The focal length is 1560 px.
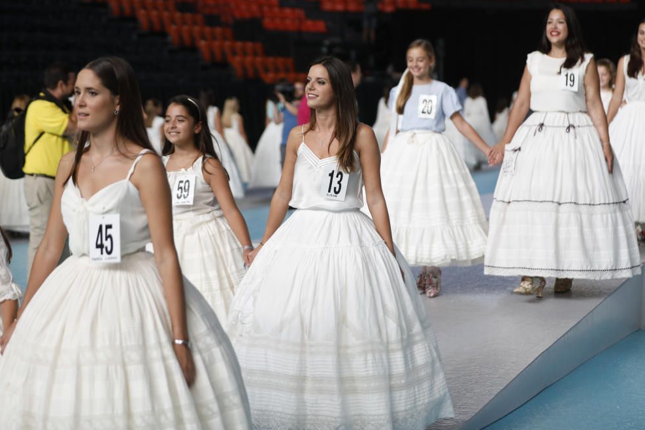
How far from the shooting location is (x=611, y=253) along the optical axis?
825 centimetres

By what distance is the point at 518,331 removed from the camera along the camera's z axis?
7.42m

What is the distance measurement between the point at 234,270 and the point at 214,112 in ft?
41.1

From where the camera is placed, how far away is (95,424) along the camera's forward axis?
3544 mm

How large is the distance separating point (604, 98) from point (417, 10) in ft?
64.5

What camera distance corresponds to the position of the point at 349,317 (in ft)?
16.7

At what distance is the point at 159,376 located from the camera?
3.60 meters

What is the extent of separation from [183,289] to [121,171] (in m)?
0.33

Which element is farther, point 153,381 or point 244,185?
point 244,185

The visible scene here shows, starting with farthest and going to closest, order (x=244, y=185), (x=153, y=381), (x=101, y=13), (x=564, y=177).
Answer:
(x=101, y=13) > (x=244, y=185) > (x=564, y=177) > (x=153, y=381)

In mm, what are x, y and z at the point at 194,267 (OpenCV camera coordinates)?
(-555, 228, 6771)

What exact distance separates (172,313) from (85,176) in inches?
18.8

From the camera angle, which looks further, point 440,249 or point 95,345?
point 440,249

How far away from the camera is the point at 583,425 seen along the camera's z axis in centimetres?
637

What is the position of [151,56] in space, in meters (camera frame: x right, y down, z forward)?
(-2.85, -2.65, 26.09)

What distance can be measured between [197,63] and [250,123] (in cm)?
267

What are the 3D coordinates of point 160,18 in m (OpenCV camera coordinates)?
(-2.98, -3.61, 28.72)

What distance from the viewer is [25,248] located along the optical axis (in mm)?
13400

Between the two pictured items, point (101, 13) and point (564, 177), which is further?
point (101, 13)

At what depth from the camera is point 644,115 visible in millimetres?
11440

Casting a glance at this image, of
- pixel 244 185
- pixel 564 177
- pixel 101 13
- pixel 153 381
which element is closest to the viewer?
pixel 153 381

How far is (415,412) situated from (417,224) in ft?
12.8

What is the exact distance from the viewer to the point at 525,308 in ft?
26.8
